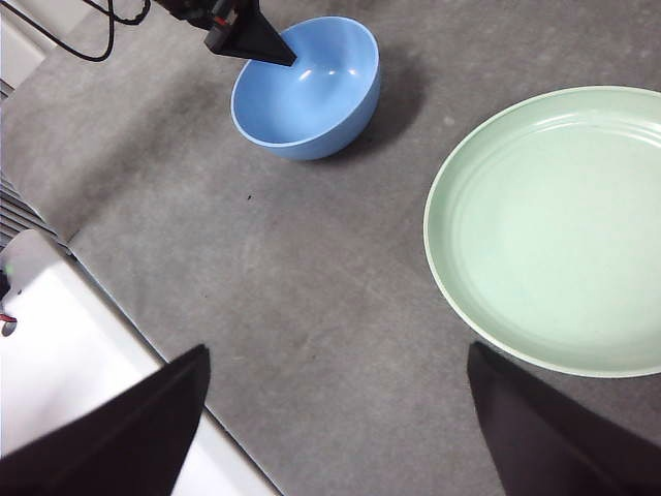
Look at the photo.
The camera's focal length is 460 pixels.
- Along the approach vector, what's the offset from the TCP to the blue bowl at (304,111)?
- 0.360 m
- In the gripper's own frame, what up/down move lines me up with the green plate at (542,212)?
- down 0.024 m
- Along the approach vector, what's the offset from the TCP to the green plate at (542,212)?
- 0.208 m
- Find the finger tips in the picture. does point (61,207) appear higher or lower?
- higher
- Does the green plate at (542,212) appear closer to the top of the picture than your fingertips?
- yes
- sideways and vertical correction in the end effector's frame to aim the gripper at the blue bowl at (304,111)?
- left 0.033 m, up 0.032 m
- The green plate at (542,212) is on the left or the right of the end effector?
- right
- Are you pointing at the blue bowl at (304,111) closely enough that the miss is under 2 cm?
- no
